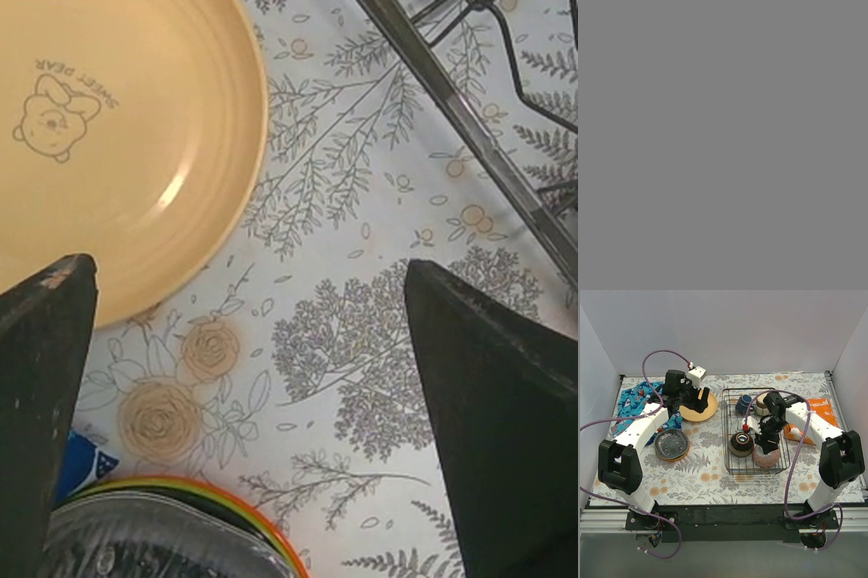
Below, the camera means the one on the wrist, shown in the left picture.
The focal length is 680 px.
### How far from the camera would you say the yellow-orange plate seen at [46, 101] is? No need to be exact. Spell it out.
Thirteen inches.

### Q: lateral offset of the yellow-orange plate seen at [46, 101] from the end effector's fingertips. No need to be exact. Spell it out.
Four inches left.

